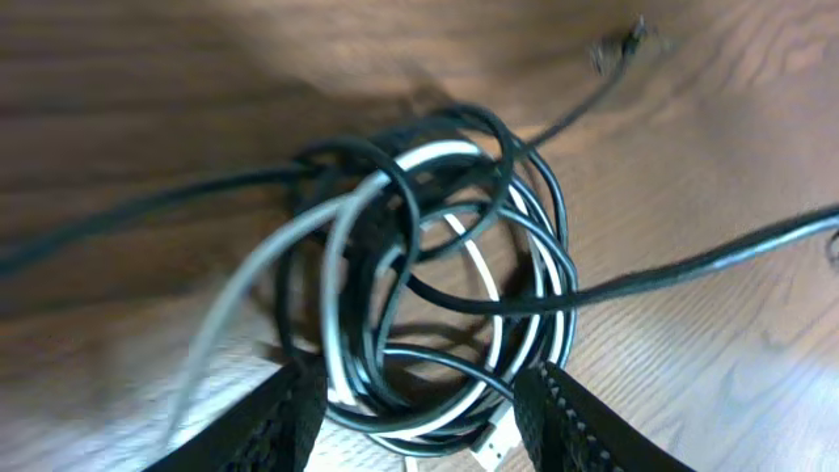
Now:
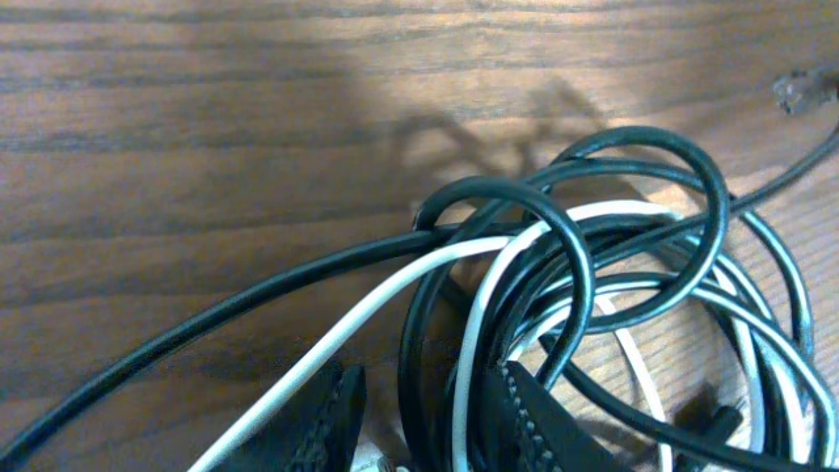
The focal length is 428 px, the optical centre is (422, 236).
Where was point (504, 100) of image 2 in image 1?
[372, 64]
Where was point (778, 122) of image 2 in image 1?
[589, 77]
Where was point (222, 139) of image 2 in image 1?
[136, 103]
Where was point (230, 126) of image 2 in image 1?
[142, 92]
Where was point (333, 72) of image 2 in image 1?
[226, 44]
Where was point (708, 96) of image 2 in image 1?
[536, 57]
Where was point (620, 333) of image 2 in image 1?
[472, 241]
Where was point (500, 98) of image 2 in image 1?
[368, 63]
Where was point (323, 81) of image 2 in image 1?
[218, 52]
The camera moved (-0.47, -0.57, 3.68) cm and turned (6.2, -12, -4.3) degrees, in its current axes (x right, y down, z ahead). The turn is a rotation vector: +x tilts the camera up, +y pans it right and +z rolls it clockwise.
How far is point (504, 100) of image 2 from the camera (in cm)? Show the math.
Match in image 1: (372, 64)
Lens distortion: small
Corrected for the turn = (372, 64) rotated by (-6.2, 12, 4.3) degrees = (473, 116)
Parallax in x = 473 − 504 = -31 px
Pixels from centre = 473 − 422 = 51 px
Depth = (focal length × move right − pixels from centre × move ahead) / parallax = (428 × (-0.47) − 51 × 3.68) / (-31) = (-201.16 − 187.68) / (-31) = -388.84 / (-31) = 12.5 cm
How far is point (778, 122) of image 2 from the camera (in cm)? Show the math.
Match in image 1: (589, 77)
Lens distortion: small
Corrected for the turn = (589, 77) rotated by (-6.2, 12, 4.3) degrees = (706, 130)
Parallax in x = 706 − 778 = -72 px
Pixels from centre = 706 − 422 = 284 px
Depth = (focal length × move right − pixels from centre × move ahead) / parallax = (428 × (-0.47) − 284 × 3.68) / (-72) = (-201.16 − 1045.12) / (-72) = -1246.28 / (-72) = 17.3 cm
